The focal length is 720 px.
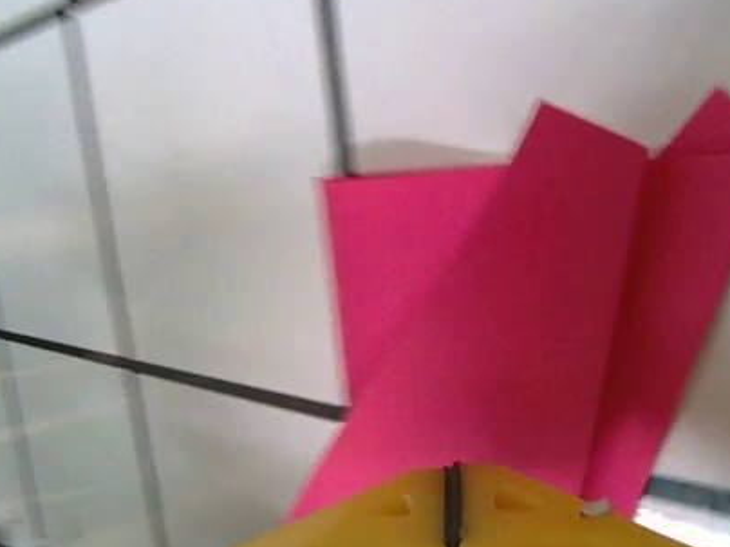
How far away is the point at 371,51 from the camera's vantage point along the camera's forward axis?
124 millimetres

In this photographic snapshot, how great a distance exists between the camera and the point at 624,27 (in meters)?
0.091

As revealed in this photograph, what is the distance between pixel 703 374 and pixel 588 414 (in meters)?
0.019

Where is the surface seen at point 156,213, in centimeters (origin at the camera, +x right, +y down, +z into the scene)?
(-5.2, -1.5, 18.6)

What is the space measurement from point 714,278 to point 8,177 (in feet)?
0.761

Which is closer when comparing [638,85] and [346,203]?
[638,85]

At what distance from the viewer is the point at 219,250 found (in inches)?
6.70

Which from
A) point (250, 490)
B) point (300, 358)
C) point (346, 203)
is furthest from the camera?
point (250, 490)

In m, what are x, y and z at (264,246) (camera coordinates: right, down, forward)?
(-0.021, -0.006, 0.158)

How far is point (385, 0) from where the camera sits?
11.9 centimetres

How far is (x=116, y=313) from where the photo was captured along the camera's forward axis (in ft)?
0.702

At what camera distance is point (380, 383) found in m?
0.131

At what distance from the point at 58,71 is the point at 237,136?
83mm

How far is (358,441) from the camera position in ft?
0.450

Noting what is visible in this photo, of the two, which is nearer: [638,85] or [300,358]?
[638,85]

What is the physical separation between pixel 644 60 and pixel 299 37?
69 millimetres

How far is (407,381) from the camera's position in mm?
127

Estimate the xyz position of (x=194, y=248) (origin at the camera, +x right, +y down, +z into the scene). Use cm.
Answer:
(-4.1, -0.6, 17.7)

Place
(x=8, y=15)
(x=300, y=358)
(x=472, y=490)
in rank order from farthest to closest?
(x=8, y=15) → (x=300, y=358) → (x=472, y=490)

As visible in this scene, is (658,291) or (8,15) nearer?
(658,291)

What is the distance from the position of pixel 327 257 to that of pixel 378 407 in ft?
0.103

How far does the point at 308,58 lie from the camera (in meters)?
0.136
